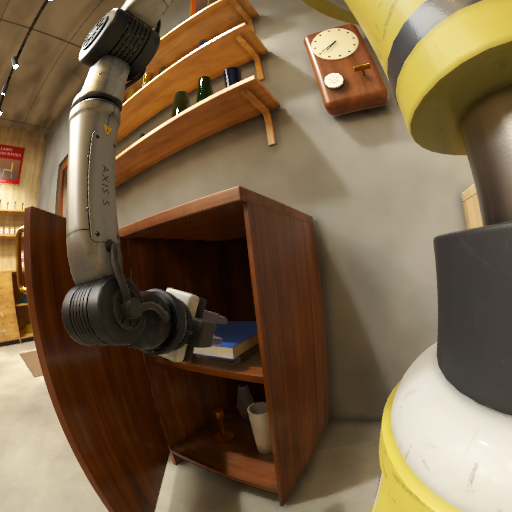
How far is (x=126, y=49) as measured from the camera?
0.175 meters

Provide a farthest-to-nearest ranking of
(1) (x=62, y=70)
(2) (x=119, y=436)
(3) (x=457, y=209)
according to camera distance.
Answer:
1. (1) (x=62, y=70)
2. (3) (x=457, y=209)
3. (2) (x=119, y=436)

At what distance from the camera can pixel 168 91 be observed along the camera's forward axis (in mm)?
1099

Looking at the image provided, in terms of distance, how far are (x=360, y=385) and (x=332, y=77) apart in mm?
1100

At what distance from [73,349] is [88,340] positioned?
23.6cm

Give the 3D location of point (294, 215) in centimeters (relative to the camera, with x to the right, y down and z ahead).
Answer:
(10.6, -11.2, 68.3)

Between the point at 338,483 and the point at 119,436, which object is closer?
the point at 119,436

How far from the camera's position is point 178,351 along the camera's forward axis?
0.259 m

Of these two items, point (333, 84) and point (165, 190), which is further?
point (165, 190)

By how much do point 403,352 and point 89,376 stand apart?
34.68 inches

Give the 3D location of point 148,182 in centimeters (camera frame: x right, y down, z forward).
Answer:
(-60.9, -41.6, 129.6)

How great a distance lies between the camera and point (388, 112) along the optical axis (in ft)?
2.312

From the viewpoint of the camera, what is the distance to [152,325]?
0.205 metres

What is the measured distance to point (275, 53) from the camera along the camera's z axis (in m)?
0.901

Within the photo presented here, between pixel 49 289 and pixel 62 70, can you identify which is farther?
pixel 62 70

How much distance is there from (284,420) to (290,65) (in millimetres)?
1267

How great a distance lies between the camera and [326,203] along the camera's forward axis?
83.6 cm

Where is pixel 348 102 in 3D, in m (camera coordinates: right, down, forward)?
(0.312, -0.518, 0.701)

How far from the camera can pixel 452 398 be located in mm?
58

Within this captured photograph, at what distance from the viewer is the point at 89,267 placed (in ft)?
0.531

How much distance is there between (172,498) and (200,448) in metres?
0.204

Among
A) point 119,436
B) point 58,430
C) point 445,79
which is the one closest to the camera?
point 445,79

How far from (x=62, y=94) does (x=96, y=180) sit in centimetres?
375.5
